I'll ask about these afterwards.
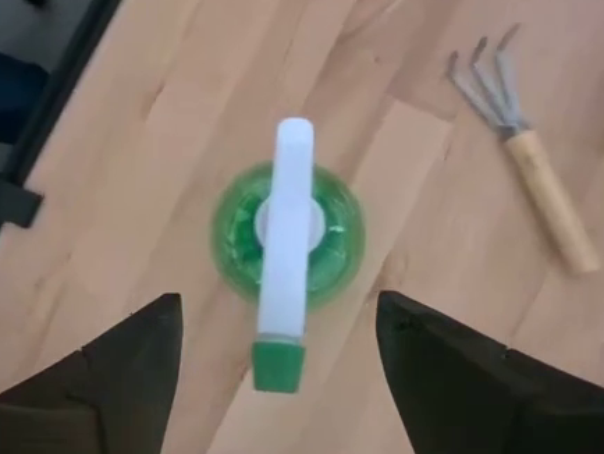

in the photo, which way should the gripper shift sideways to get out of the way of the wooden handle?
left
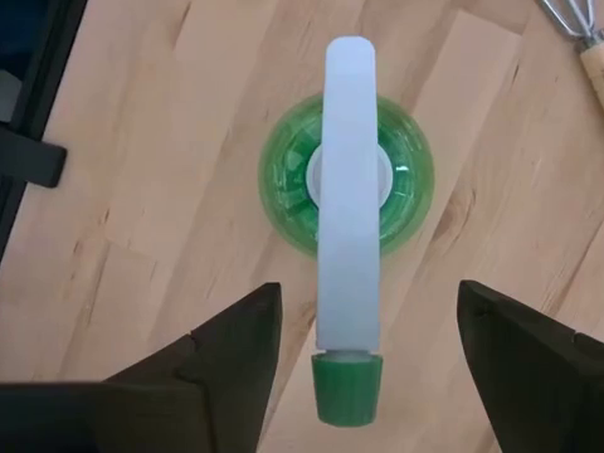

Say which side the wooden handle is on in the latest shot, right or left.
right
